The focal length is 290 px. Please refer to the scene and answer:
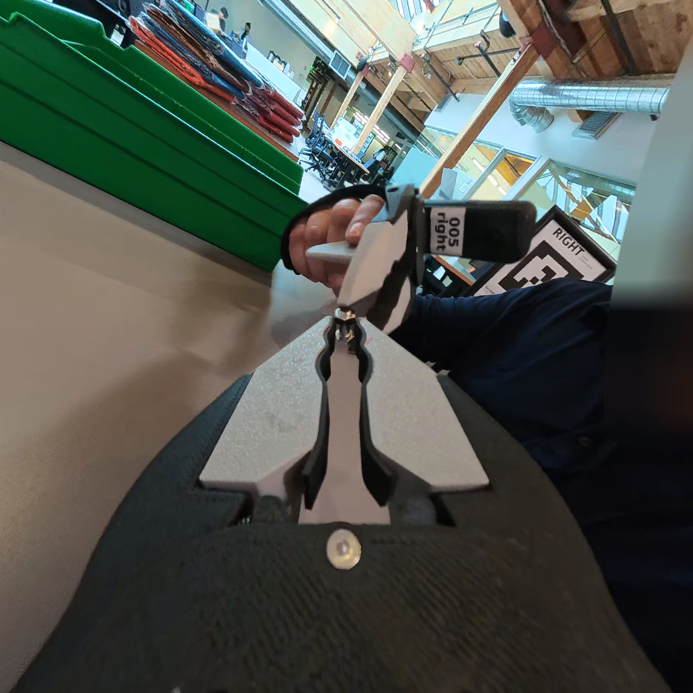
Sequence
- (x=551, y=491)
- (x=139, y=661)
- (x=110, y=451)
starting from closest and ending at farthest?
(x=139, y=661), (x=551, y=491), (x=110, y=451)

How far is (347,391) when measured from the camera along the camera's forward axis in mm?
297

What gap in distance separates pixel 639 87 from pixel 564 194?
1.662 m

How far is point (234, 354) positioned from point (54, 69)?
0.860 ft

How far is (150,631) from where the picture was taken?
4.1cm

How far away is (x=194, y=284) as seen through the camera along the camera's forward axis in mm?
275

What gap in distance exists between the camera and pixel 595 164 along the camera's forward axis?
3.468 metres

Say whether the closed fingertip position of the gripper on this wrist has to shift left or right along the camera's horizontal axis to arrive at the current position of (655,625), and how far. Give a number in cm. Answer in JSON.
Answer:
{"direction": "right", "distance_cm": 24.5}

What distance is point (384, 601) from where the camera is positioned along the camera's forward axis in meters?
0.044

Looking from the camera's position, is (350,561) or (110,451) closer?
(350,561)

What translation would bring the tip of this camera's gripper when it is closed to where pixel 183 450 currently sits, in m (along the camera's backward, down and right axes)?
(0.082, 0.040, -0.039)

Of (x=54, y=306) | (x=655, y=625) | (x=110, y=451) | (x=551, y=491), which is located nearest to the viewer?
(x=551, y=491)

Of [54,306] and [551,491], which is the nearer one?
[551,491]

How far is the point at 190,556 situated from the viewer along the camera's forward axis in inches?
1.92

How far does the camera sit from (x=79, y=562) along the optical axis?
0.115 metres

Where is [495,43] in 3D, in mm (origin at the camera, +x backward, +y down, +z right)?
(-4120, -4288, 2115)

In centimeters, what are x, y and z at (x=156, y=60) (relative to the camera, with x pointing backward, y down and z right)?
(-119.9, -118.0, -78.4)

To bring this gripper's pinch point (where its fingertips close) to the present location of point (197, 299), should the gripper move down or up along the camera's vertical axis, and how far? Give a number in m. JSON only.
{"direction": "up", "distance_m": 0.028}

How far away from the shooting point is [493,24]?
12.245ft

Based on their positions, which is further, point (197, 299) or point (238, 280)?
point (238, 280)

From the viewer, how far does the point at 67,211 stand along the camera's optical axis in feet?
0.806

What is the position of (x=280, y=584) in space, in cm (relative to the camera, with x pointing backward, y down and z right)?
(-4.6, 3.7, -1.0)

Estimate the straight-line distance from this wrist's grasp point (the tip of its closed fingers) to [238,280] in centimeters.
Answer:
21.7

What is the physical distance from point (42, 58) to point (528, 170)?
5.400 m

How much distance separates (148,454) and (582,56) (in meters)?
5.385

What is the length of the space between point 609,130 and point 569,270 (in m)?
4.314
